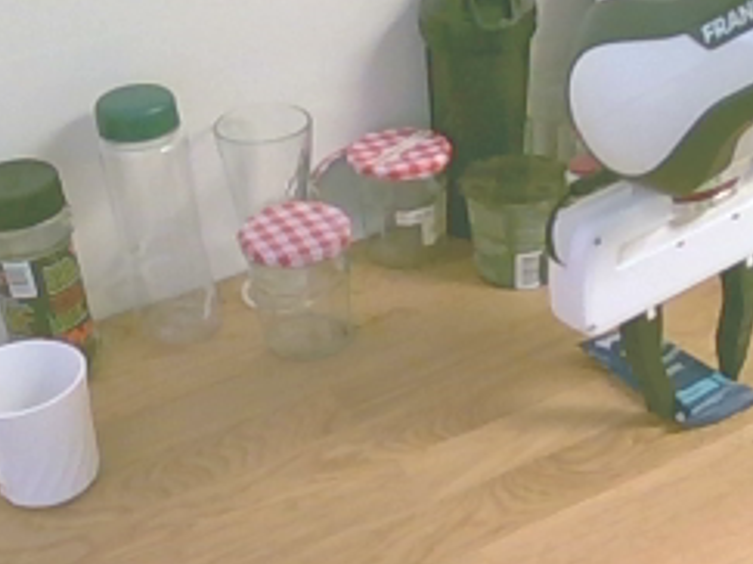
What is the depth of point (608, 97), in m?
0.563
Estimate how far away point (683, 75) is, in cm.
53.2
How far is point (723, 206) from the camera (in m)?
0.749
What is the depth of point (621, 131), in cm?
56.6
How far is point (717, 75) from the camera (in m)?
0.520
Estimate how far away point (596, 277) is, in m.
0.717
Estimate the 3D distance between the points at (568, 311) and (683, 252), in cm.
8.1
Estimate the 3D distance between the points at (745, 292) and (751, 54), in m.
0.317
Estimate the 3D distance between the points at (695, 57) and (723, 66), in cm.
1.4
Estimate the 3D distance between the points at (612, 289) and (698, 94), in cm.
20.8
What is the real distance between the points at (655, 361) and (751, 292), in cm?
8.3
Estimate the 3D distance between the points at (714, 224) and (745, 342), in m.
0.108
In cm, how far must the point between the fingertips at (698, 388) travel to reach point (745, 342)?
4.4
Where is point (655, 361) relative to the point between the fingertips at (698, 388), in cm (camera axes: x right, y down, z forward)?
-4.1, -1.7, -5.0
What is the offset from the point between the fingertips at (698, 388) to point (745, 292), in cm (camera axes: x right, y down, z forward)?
2.1, -6.2, -3.5
